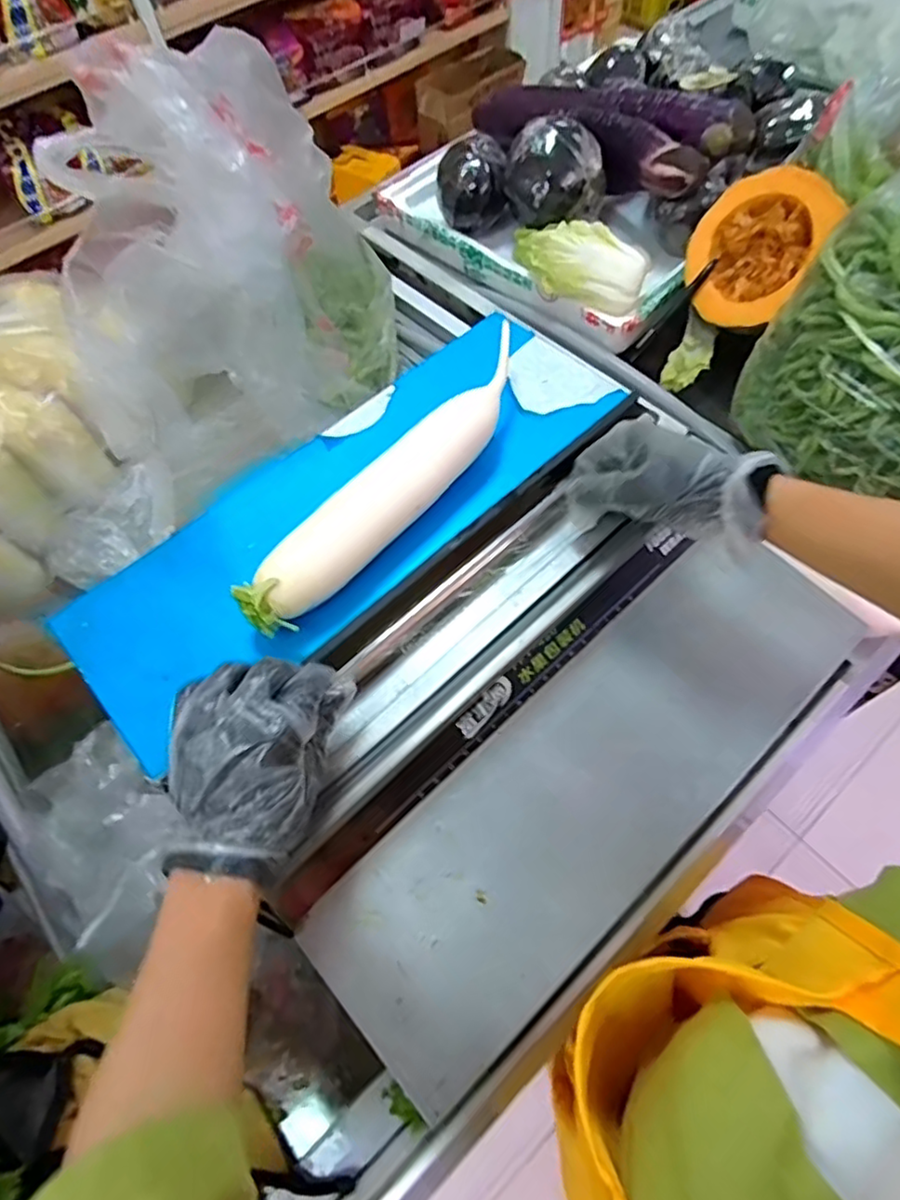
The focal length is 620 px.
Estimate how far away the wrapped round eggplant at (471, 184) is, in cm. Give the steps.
Endpoints: (470, 132), (472, 236)
Actual size ≈ 14.3 cm
Size in pixels = √((472 - 470)² + (236 - 132)²) = 104 px
Distance from the camera = focal length · actual size / size in pixels = 620 · 14.3 / 104 = 85.2 cm
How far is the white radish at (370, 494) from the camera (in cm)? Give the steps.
Endpoints: (245, 617), (510, 358)
Actual size ≈ 29.0 cm
Size in pixels = √((510 - 245)² + (617 - 358)²) = 371 px
Distance from the camera = focal length · actual size / size in pixels = 620 · 29.0 / 371 = 48.5 cm
